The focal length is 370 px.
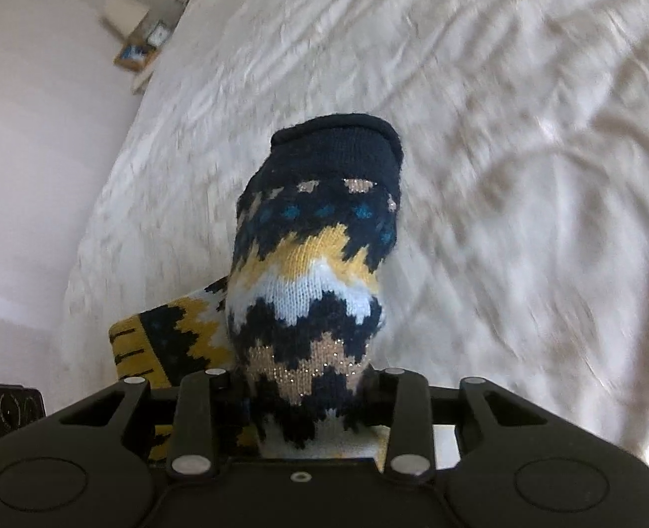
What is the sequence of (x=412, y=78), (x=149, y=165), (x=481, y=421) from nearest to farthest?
(x=481, y=421) → (x=412, y=78) → (x=149, y=165)

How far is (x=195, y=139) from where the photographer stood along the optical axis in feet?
2.10

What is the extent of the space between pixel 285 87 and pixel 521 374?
46.4 centimetres

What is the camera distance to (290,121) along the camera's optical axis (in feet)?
1.46

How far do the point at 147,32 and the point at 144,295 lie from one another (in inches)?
64.70

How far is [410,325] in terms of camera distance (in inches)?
9.83

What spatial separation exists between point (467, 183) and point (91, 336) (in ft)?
2.41

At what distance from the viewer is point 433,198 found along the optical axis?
0.27 meters

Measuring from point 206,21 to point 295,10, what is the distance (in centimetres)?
64.0

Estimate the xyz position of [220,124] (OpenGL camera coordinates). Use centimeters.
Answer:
(-17.6, 24.0, -58.6)

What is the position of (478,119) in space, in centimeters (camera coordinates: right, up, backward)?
(12.5, 11.7, -26.7)

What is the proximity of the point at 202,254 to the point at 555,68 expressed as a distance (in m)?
0.46

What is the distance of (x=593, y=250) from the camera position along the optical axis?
0.19m

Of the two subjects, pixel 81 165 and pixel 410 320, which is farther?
pixel 81 165

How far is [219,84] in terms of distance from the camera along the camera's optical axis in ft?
2.19

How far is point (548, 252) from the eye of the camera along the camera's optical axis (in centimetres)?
20.3

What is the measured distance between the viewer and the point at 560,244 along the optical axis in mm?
200

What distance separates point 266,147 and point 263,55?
0.844 feet

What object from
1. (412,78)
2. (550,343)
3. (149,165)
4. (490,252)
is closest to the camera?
(550,343)

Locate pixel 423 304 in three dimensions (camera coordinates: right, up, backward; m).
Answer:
(0.068, -0.028, -0.249)

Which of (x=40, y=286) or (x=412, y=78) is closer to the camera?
(x=412, y=78)

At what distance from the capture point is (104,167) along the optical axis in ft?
4.55

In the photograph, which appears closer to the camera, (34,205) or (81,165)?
(34,205)
